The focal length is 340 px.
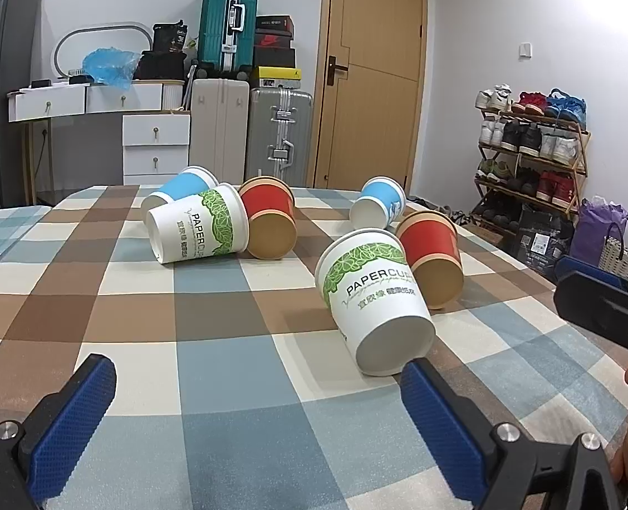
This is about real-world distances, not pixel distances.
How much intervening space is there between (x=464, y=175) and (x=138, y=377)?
2.499m

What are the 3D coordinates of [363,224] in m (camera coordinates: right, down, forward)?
(0.070, -0.043, 0.471)

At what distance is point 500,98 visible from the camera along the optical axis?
1.597 metres

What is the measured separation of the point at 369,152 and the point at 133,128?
173.2cm

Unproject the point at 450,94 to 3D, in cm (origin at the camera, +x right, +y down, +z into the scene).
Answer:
(108.8, -121.0, 228.1)

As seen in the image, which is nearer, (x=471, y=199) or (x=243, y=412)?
(x=243, y=412)

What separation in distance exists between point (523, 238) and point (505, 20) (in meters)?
1.482

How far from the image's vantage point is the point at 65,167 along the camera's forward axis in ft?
5.460

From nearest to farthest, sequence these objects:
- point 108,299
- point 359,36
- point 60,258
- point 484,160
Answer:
point 108,299, point 60,258, point 484,160, point 359,36

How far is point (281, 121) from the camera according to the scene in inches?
67.34

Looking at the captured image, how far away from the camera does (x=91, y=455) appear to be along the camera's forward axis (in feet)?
0.376

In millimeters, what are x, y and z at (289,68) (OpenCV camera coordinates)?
(-107, -1057, 1741)

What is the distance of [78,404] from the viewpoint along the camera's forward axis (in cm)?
7.2

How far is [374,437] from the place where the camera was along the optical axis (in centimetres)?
16.3

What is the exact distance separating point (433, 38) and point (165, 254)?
2.938 meters

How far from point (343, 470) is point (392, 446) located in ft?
0.107

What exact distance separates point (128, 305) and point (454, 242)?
296mm

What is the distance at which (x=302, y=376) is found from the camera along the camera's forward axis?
201 millimetres

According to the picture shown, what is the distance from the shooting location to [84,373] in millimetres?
83

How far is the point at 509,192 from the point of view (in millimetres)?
1715

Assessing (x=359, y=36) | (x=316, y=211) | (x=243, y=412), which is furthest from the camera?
(x=359, y=36)

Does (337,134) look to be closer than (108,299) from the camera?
No
